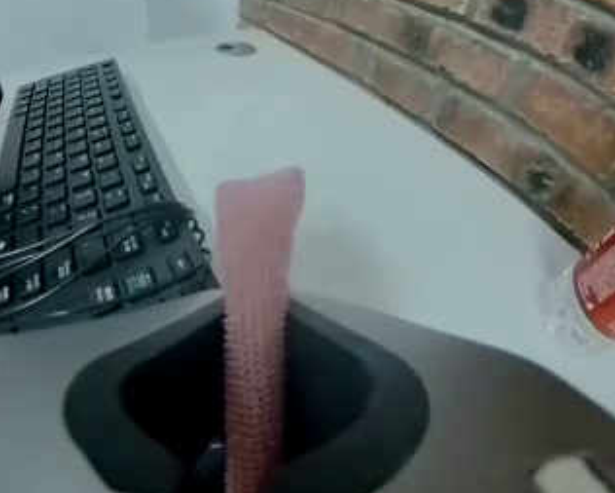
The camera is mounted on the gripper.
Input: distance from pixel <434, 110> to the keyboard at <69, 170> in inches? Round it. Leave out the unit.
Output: 14
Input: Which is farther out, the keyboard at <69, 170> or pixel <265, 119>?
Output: pixel <265, 119>
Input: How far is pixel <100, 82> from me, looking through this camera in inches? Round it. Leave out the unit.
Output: 9
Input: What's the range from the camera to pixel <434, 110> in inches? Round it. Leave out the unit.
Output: 11
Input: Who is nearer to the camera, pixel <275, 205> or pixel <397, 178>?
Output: pixel <275, 205>
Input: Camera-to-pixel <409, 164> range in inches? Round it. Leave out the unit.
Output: 11
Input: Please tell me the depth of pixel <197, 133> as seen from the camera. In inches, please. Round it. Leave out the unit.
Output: 10
